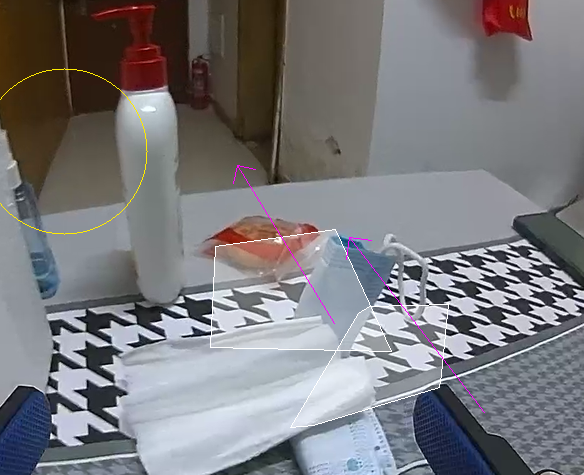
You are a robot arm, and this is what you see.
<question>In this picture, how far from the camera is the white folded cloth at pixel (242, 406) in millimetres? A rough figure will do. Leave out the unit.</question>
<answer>199</answer>
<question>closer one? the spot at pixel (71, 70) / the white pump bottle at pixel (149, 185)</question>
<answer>white pump bottle at pixel (149, 185)</answer>
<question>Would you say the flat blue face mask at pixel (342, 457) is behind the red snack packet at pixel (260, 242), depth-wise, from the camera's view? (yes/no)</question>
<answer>No.</answer>
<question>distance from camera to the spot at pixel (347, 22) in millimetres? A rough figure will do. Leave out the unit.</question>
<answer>1358</answer>
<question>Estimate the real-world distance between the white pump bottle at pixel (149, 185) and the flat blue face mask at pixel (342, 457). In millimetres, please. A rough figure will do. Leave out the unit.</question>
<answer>183</answer>
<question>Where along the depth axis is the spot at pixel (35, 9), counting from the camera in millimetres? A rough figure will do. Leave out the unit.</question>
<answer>1962</answer>
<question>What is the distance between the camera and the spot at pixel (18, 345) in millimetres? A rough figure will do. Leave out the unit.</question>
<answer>180</answer>
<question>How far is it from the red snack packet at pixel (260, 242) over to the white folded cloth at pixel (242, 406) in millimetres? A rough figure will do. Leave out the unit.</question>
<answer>157</answer>
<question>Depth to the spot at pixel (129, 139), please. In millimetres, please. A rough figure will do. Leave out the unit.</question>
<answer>235</answer>
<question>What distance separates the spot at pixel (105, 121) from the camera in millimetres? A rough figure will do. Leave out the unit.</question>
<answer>3113</answer>
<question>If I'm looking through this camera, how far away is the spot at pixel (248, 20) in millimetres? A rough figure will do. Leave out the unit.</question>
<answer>2423</answer>
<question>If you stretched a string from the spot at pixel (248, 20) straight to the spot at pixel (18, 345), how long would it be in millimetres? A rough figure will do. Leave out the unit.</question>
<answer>2629</answer>
